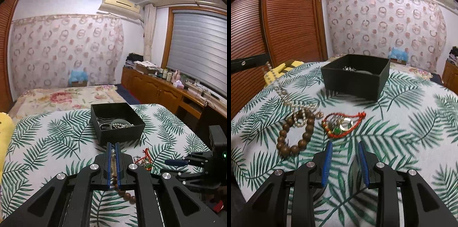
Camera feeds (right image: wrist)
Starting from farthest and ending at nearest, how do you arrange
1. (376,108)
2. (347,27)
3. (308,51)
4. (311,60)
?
(347,27) → (311,60) → (308,51) → (376,108)

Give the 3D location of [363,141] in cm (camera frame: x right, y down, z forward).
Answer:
(2.7, 3.9, 14.6)

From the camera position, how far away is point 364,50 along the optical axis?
182.9 cm

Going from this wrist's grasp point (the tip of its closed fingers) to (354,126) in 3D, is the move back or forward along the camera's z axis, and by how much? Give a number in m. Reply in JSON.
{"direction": "forward", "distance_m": 0.036}

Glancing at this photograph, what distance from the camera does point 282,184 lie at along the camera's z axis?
0.176 feet

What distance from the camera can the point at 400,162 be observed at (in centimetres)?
11.6

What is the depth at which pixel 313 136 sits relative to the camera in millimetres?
158

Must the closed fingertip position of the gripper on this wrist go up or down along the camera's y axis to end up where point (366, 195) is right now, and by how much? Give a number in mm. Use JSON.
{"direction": "down", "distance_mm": 50}

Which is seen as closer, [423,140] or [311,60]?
[423,140]

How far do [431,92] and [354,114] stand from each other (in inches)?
9.07

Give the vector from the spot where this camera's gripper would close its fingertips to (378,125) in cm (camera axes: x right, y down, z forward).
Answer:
(5.1, -2.3, 3.5)

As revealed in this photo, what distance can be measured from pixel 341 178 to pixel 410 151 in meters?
0.101

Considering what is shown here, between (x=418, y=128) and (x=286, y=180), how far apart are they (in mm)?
191

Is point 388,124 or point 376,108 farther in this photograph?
point 376,108

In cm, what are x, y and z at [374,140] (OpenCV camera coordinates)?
(4.2, 3.8, 14.5)

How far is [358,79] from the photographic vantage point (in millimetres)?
189

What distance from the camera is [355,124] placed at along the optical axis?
169 millimetres

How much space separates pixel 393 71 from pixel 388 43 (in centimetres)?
182.4

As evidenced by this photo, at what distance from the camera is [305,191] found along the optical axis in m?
0.049

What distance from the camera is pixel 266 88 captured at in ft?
1.078

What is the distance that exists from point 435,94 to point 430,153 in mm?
189

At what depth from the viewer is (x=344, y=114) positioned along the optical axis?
0.187 m

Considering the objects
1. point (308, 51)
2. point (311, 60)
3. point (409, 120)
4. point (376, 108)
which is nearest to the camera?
point (409, 120)

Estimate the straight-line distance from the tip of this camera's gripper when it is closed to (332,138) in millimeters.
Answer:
34

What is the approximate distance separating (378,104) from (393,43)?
2002mm

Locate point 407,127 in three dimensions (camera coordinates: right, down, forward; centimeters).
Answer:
(10.2, 2.2, 15.3)

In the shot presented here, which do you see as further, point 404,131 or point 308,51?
point 308,51
